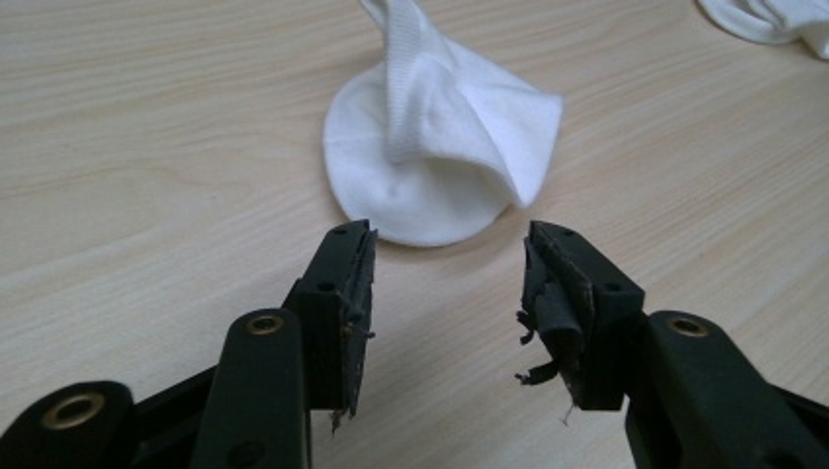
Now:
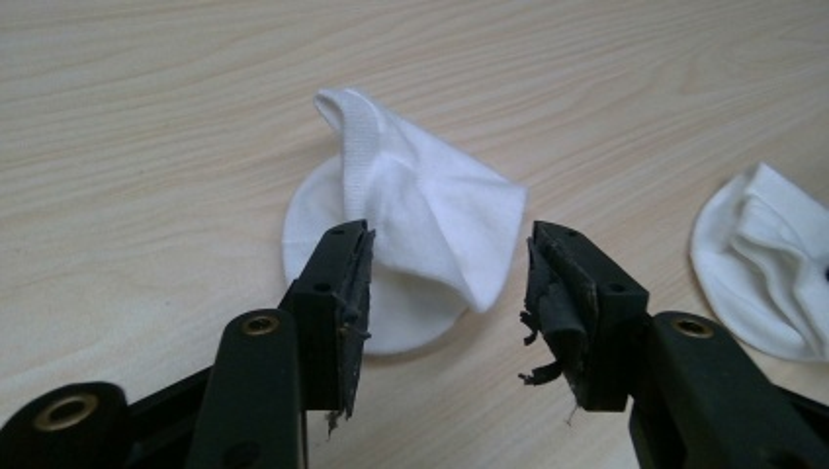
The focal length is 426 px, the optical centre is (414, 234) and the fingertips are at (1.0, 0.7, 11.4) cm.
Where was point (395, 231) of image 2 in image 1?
[440, 119]
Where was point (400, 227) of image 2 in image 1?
[445, 115]
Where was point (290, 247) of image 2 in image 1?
[331, 145]
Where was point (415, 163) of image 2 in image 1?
[454, 68]
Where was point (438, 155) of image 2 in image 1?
[476, 65]
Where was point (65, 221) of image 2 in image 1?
[109, 122]
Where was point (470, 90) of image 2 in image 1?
[503, 16]
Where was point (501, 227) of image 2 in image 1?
[539, 129]
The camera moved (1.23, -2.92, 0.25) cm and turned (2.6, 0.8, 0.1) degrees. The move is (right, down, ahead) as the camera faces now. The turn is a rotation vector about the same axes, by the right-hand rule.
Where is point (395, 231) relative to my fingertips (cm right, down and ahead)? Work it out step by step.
Same point in image 1: (440, 119)
Lens distortion: small
With the camera's turn undone = (440, 119) rotated by (-2.6, -0.8, -0.1) degrees = (434, 140)
Parallax in y = 140 - 231 = -91 px
Pixels from centre = 140 - 234 = -94 px
Depth = (focal length * move down - pixels from centre * move ahead) / parallax = (426 * (-2.92) - (-94) * 0.25) / (-91) = (-1243.92 - (-23.5)) / (-91) = -1220.42 / (-91) = 13.4 cm
Right of the camera = (x - centre x) * depth / focal length = (395 - 414) * 13.4 / 426 = -0.6 cm
Down from the camera = (y - centre y) * depth / focal length = (231 - 234) * 13.4 / 426 = -0.1 cm
Offset = (right, down, depth) - fingertips = (-0.6, -0.1, 13.4) - (1.0, 0.7, 11.4) = (-1.6, -0.8, 2.0) cm
Between the fingers? no
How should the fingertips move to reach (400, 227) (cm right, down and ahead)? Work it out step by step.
Same point in image 1: (445, 115)
Lens distortion: small
With the camera's turn undone = (445, 115) rotated by (-2.6, -0.8, -0.1) degrees = (439, 136)
Parallax in y = 136 - 227 = -91 px
Pixels from centre = 136 - 234 = -98 px
Depth = (focal length * move down - pixels from centre * move ahead) / parallax = (426 * (-2.92) - (-98) * 0.25) / (-91) = (-1243.92 - (-24.5)) / (-91) = -1219.42 / (-91) = 13.4 cm
Right of the camera = (x - centre x) * depth / focal length = (400 - 414) * 13.4 / 426 = -0.4 cm
Down from the camera = (y - centre y) * depth / focal length = (227 - 234) * 13.4 / 426 = -0.2 cm
Offset = (right, down, depth) - fingertips = (-0.4, -0.2, 13.4) - (1.0, 0.7, 11.4) = (-1.4, -0.9, 2.0) cm
Between the fingers? no
